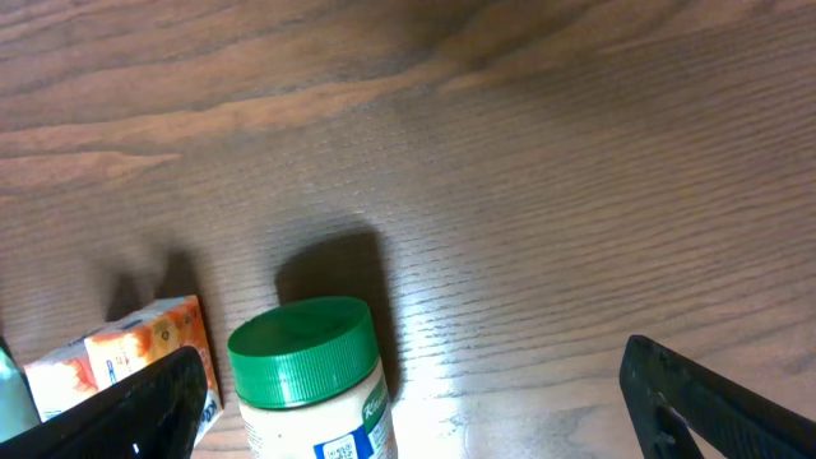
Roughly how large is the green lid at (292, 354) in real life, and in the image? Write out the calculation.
Real size ≈ 5.9 cm
Edges: (233, 367), (374, 338)
Apparent size = sqrt((374 - 233)^2 + (367 - 338)^2) = 144 px
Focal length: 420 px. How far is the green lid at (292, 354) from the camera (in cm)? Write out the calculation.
Distance = focal length * real size / apparent size = 420 * 5.9 / 144 = 17.2 cm
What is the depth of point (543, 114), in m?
0.20
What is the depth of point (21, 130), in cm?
21.8
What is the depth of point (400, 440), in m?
0.24
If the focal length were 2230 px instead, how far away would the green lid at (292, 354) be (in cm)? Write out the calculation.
Distance = focal length * real size / apparent size = 2230 * 5.9 / 144 = 91.4 cm
